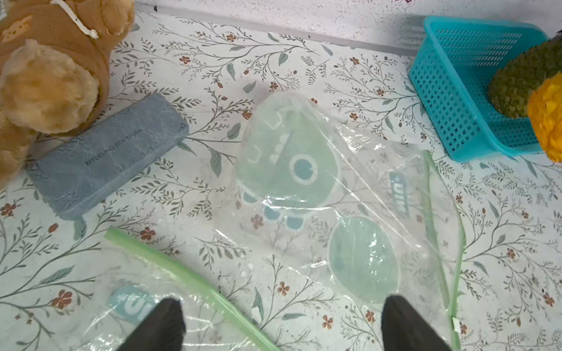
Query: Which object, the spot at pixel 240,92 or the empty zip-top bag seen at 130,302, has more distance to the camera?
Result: Looks like the spot at pixel 240,92.
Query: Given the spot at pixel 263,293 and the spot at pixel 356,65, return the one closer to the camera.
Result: The spot at pixel 263,293 is closest.
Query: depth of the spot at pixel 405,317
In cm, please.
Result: 8.5cm, roughly.
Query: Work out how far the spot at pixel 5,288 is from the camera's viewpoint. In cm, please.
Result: 31.5cm from the camera.
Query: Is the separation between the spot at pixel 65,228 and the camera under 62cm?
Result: yes
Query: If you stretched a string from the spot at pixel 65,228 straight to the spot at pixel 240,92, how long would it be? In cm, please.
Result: 27.2cm or so.
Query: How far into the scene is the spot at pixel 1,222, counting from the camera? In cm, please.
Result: I'd estimate 33.3cm.
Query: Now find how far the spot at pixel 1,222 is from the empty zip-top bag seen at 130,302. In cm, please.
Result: About 15.4cm apart.
